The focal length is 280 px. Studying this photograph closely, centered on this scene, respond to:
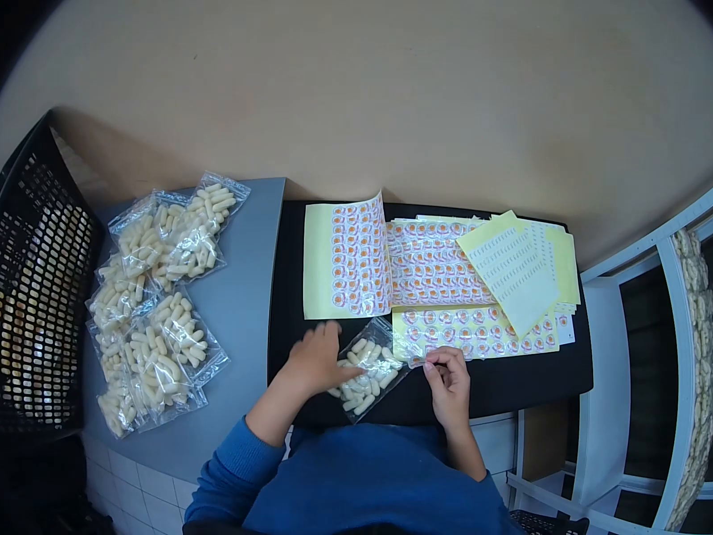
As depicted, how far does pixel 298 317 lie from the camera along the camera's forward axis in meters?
0.416

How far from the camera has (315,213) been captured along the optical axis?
49.0 cm

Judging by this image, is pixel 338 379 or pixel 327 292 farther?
pixel 327 292

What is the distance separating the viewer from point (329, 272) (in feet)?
1.470

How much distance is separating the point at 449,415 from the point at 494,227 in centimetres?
35.1

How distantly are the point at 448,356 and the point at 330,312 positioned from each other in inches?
7.52

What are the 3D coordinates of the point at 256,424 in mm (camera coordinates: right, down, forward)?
(-112, 168, 248)

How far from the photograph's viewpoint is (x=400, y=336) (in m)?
0.412

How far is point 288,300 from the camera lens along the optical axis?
1.331ft

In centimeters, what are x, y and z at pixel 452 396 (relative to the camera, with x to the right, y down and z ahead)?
(12.0, 16.3, 30.5)

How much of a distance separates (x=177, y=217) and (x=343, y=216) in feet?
0.986

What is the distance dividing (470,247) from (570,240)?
0.286 metres

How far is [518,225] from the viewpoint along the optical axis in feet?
1.569

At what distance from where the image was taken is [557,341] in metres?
0.406

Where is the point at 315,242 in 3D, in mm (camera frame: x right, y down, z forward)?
(-70, -43, 466)

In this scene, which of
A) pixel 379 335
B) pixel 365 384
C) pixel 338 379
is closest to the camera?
pixel 338 379

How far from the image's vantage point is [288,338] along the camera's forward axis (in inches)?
15.08

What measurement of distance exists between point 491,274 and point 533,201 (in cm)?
25.6

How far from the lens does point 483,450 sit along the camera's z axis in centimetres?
105.0

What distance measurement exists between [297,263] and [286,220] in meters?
0.073

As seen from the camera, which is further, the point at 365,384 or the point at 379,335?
the point at 379,335

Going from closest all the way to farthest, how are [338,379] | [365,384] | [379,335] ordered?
[338,379] < [365,384] < [379,335]
